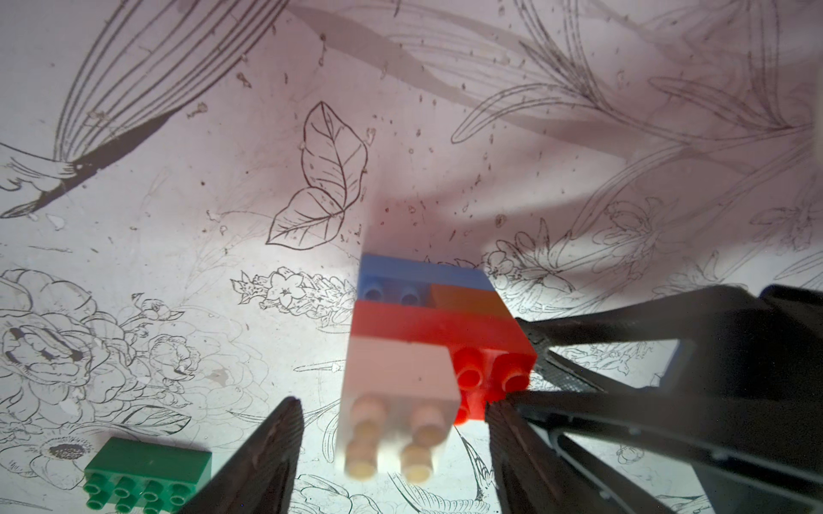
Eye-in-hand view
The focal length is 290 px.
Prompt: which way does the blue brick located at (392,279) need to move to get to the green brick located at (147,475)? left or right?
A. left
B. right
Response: A. left

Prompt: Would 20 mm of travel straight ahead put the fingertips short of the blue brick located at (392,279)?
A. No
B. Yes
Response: B. Yes

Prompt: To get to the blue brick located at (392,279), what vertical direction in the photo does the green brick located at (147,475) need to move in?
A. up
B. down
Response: A. up

